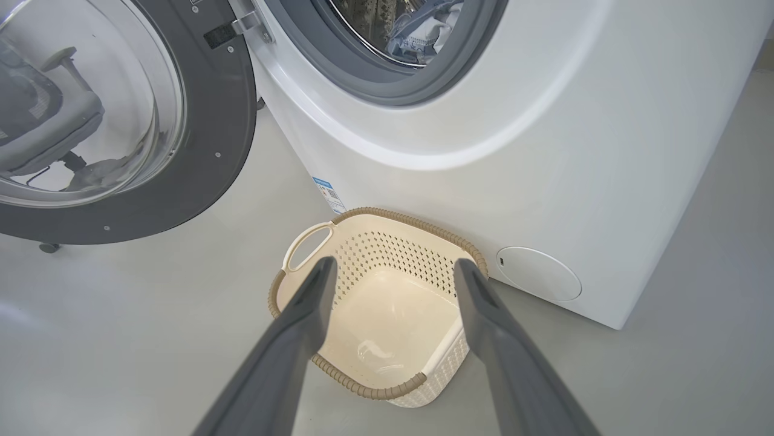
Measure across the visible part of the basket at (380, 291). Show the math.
Real span ~ 22.5 cm
Edges: (339, 382), (415, 219)
Apparent span = sqrt((415 - 339)**2 + (382 - 219)**2) = 180 px
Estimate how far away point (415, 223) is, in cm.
42.2
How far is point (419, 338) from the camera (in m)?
0.443
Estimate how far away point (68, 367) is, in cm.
61.4
